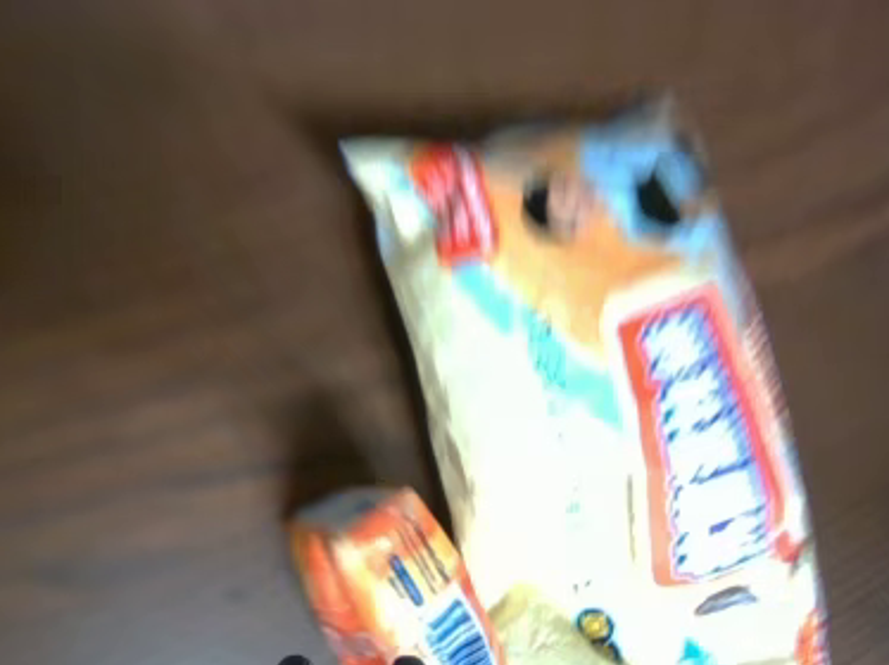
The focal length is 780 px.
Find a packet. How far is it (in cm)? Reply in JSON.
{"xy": [557, 250], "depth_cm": 19.7}
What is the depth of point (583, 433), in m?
0.203
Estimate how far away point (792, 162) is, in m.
0.289
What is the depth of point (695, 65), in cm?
27.9
